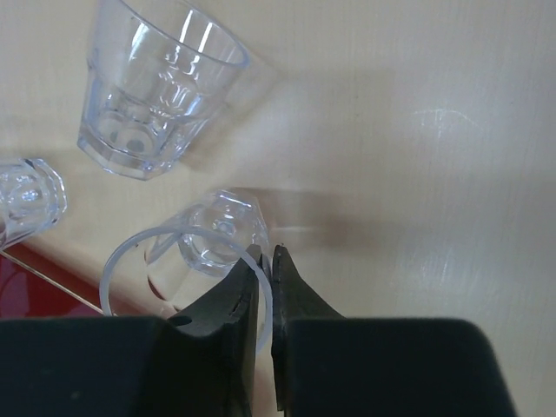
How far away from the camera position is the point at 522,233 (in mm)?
157

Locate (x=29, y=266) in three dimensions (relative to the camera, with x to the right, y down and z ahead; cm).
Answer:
(-16.6, 3.7, 22.4)

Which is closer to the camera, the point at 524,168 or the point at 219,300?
the point at 219,300

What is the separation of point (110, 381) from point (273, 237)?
0.161 meters

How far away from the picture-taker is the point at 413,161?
0.530 feet

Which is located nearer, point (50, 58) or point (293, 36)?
point (293, 36)

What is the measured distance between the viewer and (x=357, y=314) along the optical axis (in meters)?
0.189

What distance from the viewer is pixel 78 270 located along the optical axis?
0.764 feet

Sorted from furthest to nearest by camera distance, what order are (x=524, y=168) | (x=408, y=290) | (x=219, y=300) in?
(x=408, y=290) > (x=524, y=168) > (x=219, y=300)

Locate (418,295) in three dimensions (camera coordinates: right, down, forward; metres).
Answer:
(0.072, 0.044, 0.177)

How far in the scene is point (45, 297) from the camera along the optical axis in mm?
237

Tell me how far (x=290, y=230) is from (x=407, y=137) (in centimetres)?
7.5

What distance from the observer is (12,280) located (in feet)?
0.788

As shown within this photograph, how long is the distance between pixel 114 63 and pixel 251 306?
6.31 inches

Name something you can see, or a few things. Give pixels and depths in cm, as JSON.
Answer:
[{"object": "tray", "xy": [35, 271], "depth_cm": 22.3}]

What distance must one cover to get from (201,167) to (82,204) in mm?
92

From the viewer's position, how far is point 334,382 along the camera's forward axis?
30 millimetres

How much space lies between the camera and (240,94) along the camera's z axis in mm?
176
